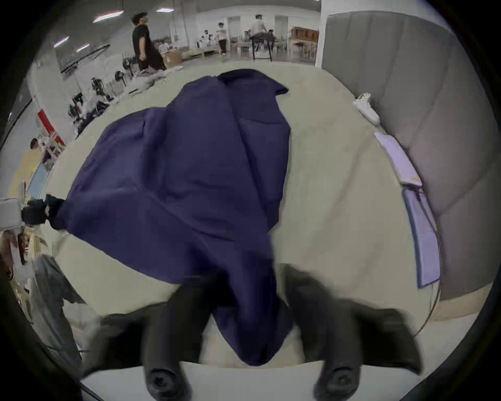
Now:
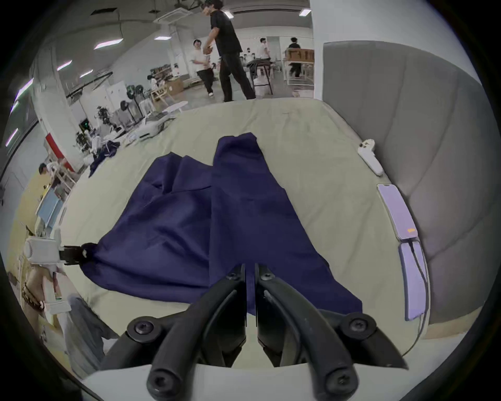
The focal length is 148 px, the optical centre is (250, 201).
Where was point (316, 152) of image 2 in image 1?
[309, 99]
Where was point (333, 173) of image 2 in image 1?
[325, 115]
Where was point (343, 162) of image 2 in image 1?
[338, 110]
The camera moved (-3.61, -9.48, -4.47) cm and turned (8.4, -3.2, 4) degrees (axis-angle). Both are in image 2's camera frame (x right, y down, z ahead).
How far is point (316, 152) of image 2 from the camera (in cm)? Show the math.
Match in image 1: (309, 99)
Lens distortion: too large to triangulate
Estimated depth ≈ 39.3 cm
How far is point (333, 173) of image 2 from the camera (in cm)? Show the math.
Match in image 1: (325, 115)
Lens distortion: too large to triangulate
Estimated depth ≈ 33.7 cm
